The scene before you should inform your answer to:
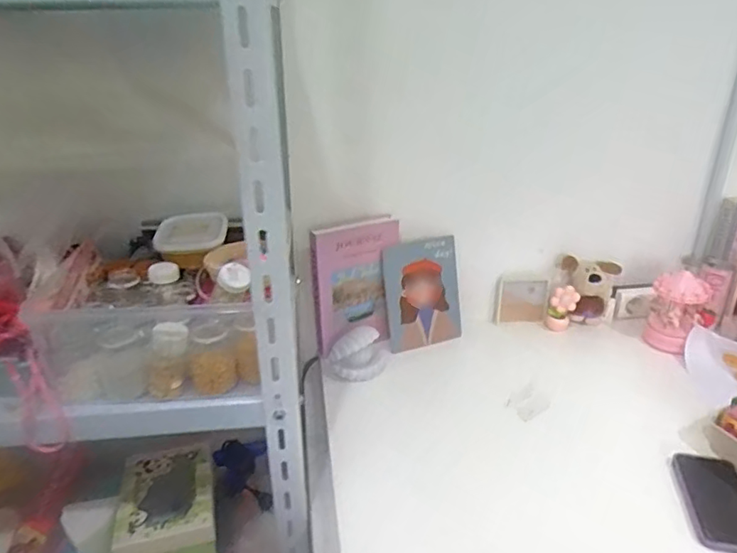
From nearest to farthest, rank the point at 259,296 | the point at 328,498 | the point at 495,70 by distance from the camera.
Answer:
1. the point at 259,296
2. the point at 328,498
3. the point at 495,70

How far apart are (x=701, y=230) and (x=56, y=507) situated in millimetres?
1209

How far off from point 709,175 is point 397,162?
0.574m

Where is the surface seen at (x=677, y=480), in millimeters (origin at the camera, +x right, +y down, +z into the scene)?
(405, 267, 742)

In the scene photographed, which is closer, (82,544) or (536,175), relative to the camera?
(82,544)

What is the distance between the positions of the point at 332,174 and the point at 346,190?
0.142 feet

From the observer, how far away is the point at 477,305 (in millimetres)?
1130

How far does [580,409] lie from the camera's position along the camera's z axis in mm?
879

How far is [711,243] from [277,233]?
0.902 metres

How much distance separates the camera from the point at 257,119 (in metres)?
0.518

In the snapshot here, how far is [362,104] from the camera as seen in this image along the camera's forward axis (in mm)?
978

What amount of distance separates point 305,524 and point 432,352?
387 millimetres

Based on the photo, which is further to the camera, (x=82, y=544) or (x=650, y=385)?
(x=650, y=385)

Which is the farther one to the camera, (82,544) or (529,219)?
(529,219)

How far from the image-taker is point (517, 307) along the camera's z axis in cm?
109.3

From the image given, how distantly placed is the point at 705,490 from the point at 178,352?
0.677 meters

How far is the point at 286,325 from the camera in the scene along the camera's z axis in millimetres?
633

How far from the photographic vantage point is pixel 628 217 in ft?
3.640

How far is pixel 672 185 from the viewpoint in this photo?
1069 mm

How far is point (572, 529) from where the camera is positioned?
72.7 cm

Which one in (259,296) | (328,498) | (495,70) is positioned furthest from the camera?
(495,70)

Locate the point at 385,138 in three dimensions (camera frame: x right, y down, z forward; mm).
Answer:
(31, -251, 1025)

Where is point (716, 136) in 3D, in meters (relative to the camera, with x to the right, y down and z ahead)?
(0.622, -0.251, 1.012)
